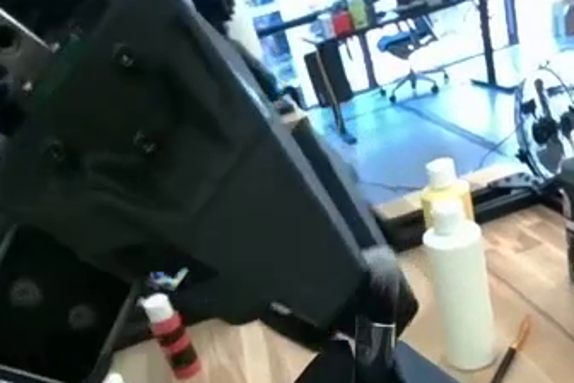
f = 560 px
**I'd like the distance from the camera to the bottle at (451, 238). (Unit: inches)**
18.6 inches.

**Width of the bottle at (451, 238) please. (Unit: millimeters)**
47 millimeters.

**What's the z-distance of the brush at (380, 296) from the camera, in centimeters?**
9.5 centimeters.

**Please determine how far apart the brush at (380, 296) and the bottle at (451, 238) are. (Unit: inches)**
15.4 inches.

